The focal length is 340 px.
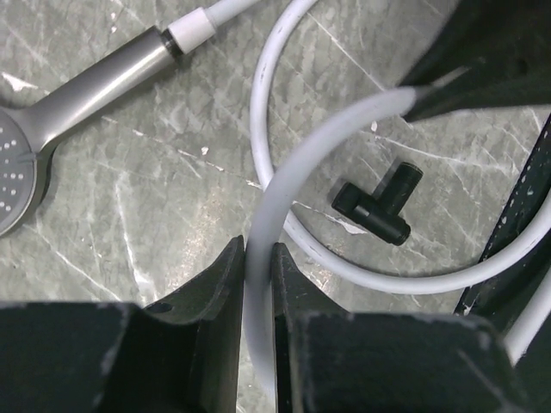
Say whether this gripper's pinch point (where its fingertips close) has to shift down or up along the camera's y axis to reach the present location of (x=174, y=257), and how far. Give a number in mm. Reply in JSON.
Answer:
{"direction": "down", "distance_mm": 24}

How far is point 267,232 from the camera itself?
14.2cm

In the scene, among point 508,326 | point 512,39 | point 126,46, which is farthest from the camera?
point 508,326

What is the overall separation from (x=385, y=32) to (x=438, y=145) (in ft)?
0.342

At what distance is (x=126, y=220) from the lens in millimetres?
283

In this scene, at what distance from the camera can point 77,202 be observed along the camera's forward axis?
281mm

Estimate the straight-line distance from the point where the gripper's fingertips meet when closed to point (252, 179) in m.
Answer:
0.141

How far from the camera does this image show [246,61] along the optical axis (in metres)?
0.275

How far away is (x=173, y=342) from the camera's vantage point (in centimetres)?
4.6

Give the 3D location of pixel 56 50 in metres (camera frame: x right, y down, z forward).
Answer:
(-0.177, -0.129, 0.271)

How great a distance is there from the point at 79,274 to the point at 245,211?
0.501 feet

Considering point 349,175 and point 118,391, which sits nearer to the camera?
point 118,391

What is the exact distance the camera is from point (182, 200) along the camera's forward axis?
283mm

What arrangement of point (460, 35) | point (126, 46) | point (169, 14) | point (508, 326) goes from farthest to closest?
point (508, 326)
point (169, 14)
point (126, 46)
point (460, 35)

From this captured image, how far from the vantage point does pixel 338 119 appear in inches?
6.69

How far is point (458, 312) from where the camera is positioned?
293 mm

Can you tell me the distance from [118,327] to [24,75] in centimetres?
32.8

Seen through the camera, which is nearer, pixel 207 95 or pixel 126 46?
pixel 126 46

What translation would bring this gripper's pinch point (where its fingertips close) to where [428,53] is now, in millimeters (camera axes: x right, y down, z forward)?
(89, -102, 31)

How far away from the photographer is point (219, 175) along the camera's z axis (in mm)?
282

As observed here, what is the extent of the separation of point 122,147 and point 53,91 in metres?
0.062

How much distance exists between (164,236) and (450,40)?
24.2 cm

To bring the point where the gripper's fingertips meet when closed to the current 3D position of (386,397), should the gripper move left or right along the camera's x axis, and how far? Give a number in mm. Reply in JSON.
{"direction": "right", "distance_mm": 16}

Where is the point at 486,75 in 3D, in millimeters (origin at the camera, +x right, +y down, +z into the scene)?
(95, -60, 149)

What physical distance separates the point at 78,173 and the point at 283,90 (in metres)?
0.184

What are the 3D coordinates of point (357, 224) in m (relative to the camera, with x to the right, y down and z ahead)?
(0.071, 0.014, 0.288)
